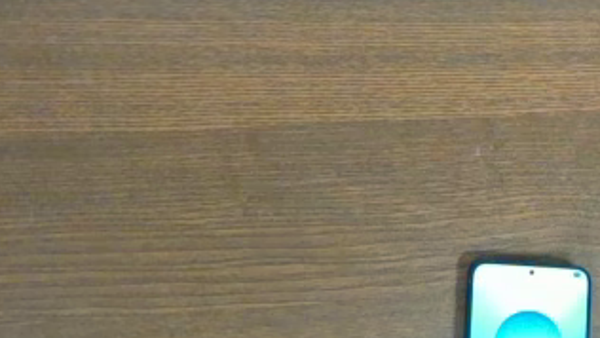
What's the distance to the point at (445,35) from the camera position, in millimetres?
Roughly 386 millimetres.
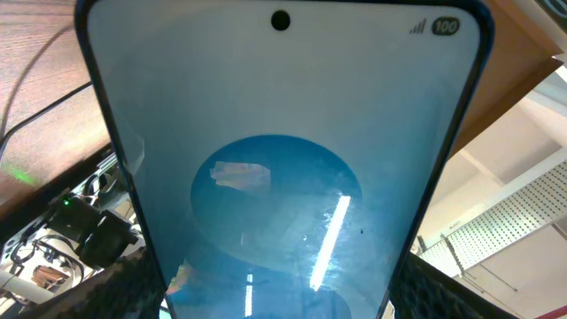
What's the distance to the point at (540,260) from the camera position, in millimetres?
Roughly 1673 millimetres.
